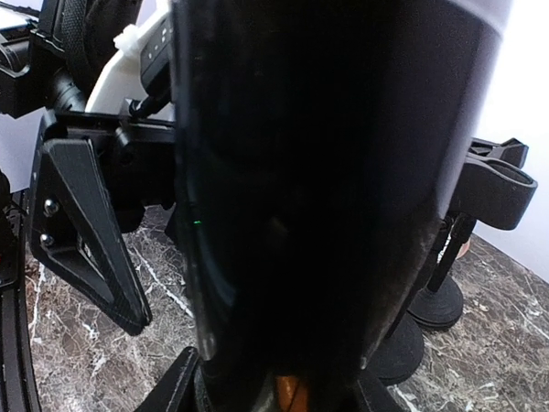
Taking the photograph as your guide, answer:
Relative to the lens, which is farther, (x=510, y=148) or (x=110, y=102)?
(x=510, y=148)

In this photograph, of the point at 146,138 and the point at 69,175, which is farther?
the point at 146,138

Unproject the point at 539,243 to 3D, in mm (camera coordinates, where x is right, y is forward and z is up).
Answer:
(488, 432, -71)

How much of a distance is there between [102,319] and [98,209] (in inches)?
11.45

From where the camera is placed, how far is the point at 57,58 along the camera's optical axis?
174 mm

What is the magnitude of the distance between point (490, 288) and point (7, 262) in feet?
2.436

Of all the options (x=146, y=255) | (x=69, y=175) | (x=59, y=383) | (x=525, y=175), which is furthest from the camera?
(x=146, y=255)

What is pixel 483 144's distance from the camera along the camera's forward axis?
0.265 metres

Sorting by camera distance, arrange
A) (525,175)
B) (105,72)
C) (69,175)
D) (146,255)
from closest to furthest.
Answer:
(69,175) → (105,72) → (525,175) → (146,255)

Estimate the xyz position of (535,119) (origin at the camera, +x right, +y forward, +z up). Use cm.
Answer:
(44.1, 38.8, 14.3)

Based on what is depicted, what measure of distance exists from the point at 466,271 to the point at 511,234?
0.159 m

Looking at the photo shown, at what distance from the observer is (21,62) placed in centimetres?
16.1

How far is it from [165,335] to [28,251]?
0.290 meters

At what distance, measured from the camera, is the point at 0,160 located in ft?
1.590

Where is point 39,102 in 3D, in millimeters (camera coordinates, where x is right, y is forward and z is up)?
(-181, 185, 80)

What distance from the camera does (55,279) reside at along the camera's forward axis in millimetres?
357

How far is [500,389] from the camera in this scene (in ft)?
0.848

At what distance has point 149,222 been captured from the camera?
48.7 centimetres

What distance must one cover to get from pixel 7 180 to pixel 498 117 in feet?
2.648

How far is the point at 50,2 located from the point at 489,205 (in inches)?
13.30

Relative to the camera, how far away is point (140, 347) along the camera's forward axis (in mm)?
300

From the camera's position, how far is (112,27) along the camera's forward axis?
15.0cm
